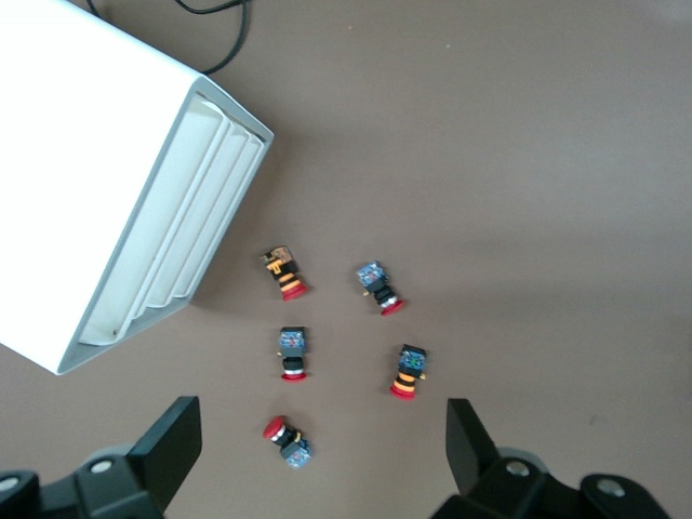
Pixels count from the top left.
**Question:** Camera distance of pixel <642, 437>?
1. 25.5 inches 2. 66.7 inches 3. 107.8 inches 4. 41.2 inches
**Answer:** 1. 25.5 inches

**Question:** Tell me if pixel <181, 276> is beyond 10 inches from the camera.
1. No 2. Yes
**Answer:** 2. Yes

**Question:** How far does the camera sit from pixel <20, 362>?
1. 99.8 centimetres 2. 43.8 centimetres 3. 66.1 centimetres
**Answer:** 3. 66.1 centimetres

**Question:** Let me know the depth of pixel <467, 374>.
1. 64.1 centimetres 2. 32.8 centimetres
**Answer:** 1. 64.1 centimetres

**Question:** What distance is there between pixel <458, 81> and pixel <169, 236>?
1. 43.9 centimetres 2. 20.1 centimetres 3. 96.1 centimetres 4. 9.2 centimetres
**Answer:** 1. 43.9 centimetres

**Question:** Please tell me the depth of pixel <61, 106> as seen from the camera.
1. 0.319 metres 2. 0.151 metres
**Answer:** 1. 0.319 metres

